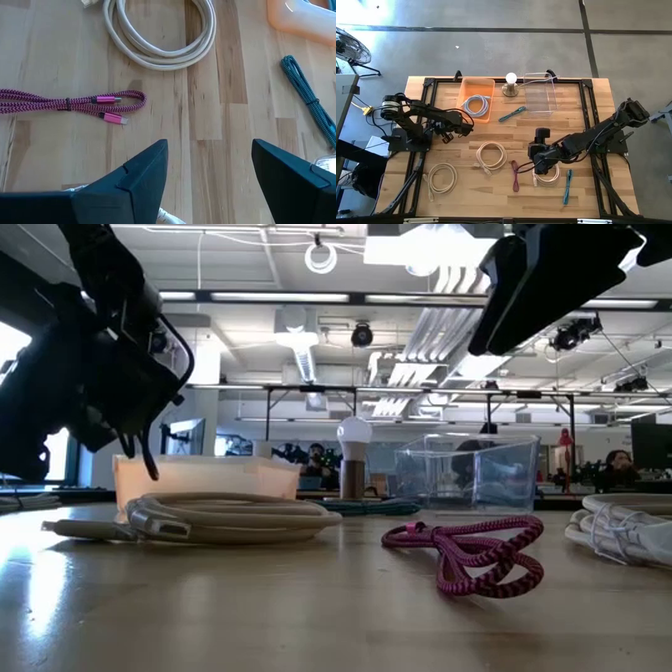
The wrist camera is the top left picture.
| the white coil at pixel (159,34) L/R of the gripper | left |
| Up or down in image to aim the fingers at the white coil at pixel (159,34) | up |
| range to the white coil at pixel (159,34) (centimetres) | 27.3 |
